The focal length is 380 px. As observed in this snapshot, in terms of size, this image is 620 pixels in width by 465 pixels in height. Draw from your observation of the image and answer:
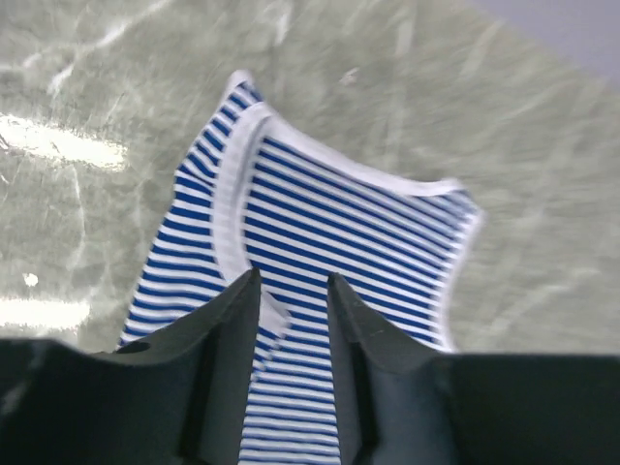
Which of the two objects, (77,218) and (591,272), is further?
(591,272)

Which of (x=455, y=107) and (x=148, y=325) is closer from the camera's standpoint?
(x=148, y=325)

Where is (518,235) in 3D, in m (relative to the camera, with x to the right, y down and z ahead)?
(0.211, 0.001, 0.379)

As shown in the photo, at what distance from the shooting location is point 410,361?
67mm

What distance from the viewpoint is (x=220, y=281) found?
0.271m

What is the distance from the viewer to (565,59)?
14.22 inches

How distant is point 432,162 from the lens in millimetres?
323

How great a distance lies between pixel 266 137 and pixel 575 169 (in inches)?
13.19

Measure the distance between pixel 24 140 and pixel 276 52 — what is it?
164mm

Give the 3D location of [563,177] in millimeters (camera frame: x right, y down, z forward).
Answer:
(264, -59, 389)

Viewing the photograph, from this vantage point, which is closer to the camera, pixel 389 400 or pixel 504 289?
pixel 389 400

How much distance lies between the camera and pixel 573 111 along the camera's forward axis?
0.378m

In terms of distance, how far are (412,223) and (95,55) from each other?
0.843 ft

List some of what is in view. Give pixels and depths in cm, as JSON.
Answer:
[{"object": "striped cloth", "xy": [329, 223], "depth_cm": 29.6}]

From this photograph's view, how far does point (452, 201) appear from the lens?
1.108ft

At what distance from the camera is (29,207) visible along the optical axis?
0.221 meters

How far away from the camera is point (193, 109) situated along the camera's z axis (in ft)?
0.806

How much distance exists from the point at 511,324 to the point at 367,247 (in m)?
0.203
